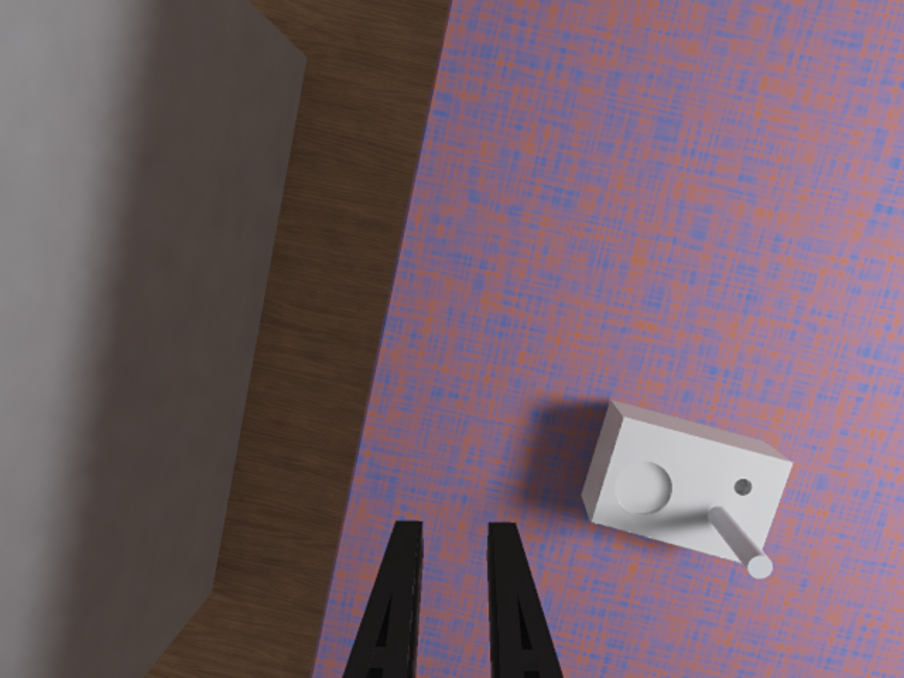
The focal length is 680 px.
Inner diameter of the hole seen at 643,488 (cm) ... 3.1cm
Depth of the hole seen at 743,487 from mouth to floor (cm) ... 0.7cm
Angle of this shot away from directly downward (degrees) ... 9°
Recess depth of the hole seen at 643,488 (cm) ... 0.4cm
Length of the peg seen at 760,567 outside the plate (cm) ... 6.0cm
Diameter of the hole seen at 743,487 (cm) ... 1.0cm
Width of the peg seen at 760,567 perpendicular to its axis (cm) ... 1.1cm
